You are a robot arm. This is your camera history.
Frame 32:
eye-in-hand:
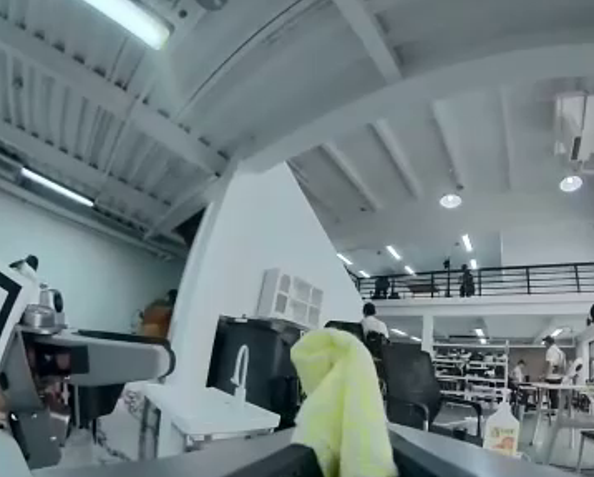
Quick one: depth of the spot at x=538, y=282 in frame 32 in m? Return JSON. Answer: {"estimate_m": 4.00}
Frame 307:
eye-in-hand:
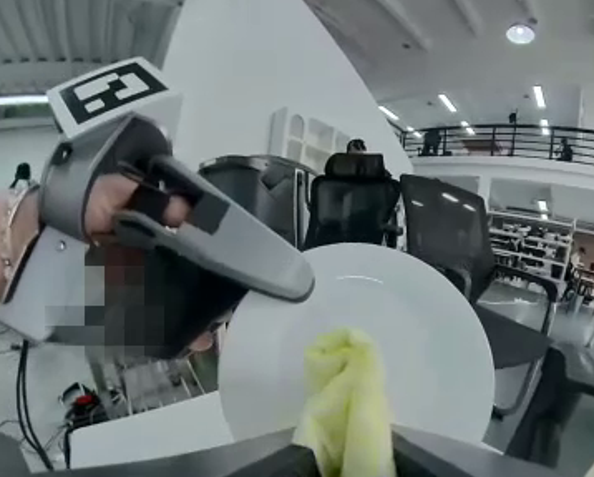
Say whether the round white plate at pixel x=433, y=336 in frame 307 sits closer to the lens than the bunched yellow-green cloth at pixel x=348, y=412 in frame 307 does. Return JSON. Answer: {"estimate": false}
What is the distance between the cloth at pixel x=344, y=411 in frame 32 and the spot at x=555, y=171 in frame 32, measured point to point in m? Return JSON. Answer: {"estimate_m": 6.88}
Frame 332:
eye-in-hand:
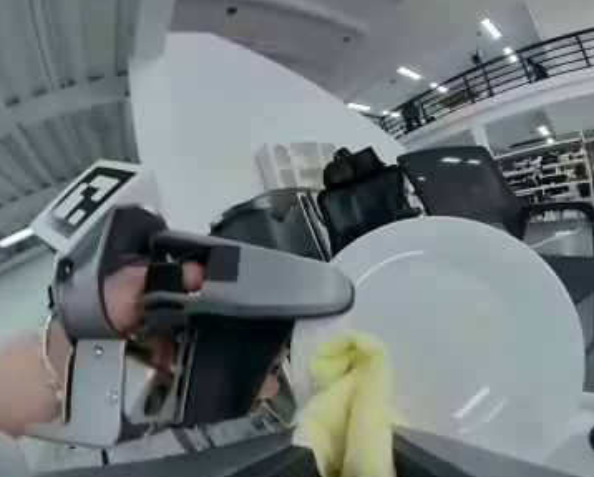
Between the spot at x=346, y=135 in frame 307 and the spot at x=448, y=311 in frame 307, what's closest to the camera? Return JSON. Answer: {"estimate": "spot at x=448, y=311 in frame 307"}
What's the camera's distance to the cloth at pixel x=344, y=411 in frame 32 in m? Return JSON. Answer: {"estimate_m": 0.07}
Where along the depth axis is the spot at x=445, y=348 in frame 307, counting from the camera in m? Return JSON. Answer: {"estimate_m": 0.12}
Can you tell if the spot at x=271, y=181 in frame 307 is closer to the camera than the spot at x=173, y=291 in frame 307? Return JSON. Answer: {"estimate": false}
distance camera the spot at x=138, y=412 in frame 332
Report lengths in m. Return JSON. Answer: {"estimate_m": 0.10}
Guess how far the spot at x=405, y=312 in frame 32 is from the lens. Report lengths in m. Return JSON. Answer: {"estimate_m": 5.82}
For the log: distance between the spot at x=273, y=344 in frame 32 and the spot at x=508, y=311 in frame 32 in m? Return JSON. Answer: {"estimate_m": 5.57}
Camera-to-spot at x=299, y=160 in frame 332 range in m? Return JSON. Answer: {"estimate_m": 2.91}
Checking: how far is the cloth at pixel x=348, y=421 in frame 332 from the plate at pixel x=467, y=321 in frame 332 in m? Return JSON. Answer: {"estimate_m": 0.09}
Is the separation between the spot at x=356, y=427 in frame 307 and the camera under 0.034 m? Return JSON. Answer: {"estimate": false}
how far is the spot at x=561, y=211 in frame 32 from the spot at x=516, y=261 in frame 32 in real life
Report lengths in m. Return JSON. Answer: {"estimate_m": 1.74}
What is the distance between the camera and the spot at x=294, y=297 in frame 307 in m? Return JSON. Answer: {"estimate_m": 0.14}
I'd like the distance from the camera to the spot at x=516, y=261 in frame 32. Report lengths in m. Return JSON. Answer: {"estimate_m": 4.51}
